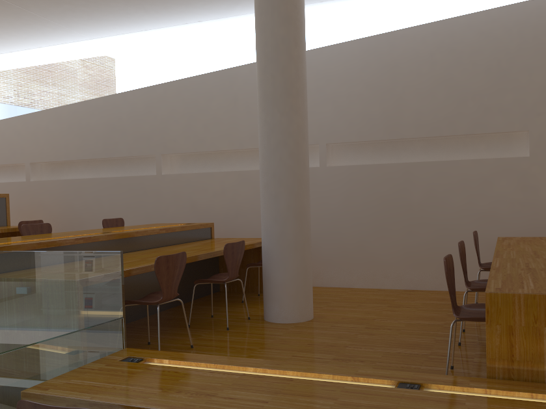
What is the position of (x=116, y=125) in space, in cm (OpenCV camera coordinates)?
(-207, -104, 766)

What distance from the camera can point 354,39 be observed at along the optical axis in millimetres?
6549

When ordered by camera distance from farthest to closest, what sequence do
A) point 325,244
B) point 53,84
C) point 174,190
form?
1. point 53,84
2. point 174,190
3. point 325,244

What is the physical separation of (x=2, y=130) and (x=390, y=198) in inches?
225

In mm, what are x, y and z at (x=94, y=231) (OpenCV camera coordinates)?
(-1641, 251, 5293)

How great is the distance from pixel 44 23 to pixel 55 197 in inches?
91.7

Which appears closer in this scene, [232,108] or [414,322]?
[414,322]

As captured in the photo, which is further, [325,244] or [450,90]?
[325,244]

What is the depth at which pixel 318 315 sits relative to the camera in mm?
5067

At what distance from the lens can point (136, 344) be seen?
4220mm

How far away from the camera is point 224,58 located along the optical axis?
23.5 ft

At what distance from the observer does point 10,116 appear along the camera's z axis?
8510 mm

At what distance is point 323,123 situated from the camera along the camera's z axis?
6579 millimetres

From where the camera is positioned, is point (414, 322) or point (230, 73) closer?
point (414, 322)

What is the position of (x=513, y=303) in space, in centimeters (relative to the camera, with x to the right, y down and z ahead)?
(104, 43, 248)

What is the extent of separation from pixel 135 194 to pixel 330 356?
4.55 meters

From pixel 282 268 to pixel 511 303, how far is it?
248cm

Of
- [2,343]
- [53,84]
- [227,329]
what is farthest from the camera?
[53,84]

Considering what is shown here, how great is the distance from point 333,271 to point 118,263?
12.2 ft

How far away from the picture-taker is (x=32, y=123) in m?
8.20

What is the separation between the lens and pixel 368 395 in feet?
7.68

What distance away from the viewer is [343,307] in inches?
212

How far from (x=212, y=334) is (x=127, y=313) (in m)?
0.93
